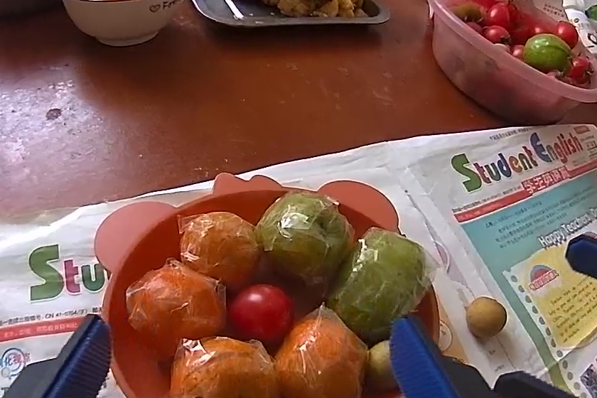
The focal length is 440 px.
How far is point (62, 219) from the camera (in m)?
0.230
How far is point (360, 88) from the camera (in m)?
0.350
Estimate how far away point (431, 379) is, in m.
0.090
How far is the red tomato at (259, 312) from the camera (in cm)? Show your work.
Physical size ≈ 3.0 cm
Opposite edges: (230, 300), (292, 326)
Size in the image = √((292 - 230)² + (326 - 300)²) = 67 px
Distance = focal length × physical size / size in the image = 440 × 3.0 / 67 = 19.7 cm
